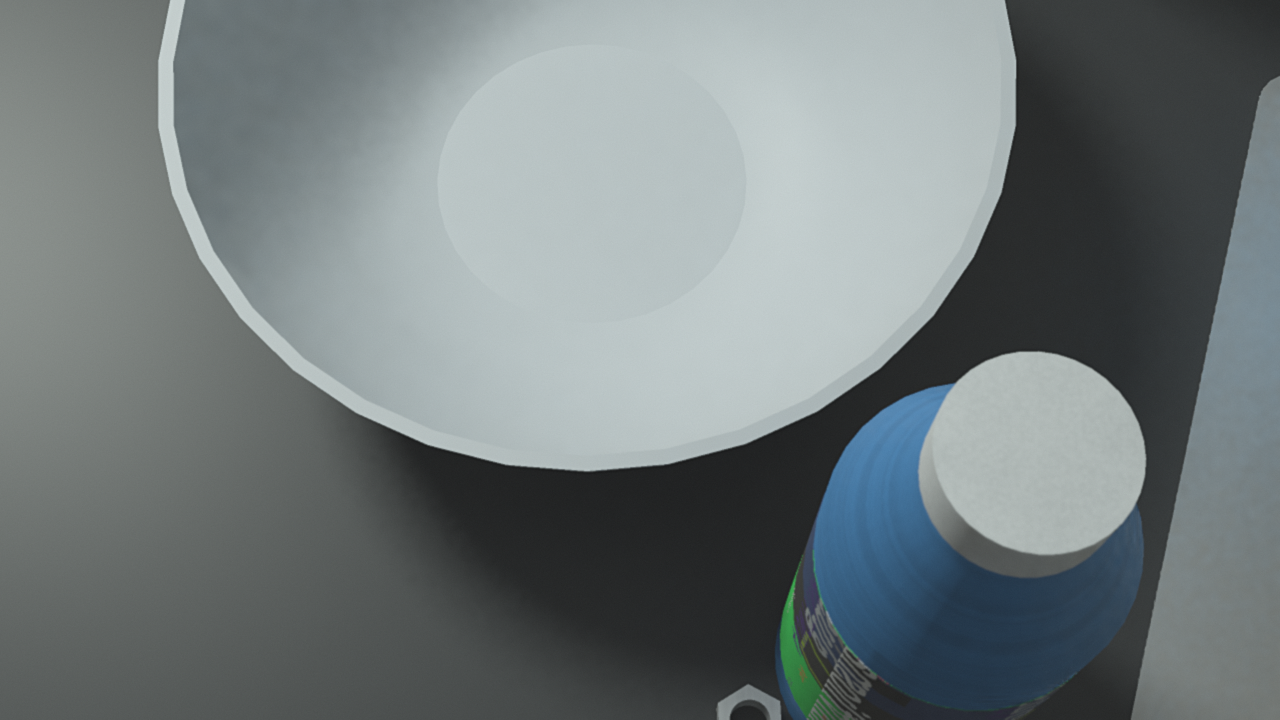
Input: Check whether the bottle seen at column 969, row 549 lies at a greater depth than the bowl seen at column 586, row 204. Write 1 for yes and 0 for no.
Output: 0
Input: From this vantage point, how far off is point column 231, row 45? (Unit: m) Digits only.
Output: 0.400
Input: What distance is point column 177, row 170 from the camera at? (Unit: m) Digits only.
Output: 0.370
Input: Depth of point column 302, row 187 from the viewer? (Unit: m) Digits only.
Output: 0.411
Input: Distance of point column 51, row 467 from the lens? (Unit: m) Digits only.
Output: 0.410
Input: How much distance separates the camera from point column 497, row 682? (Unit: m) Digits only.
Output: 0.394
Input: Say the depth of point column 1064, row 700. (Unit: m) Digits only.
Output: 0.394
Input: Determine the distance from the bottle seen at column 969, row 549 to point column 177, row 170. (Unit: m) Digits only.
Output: 0.185
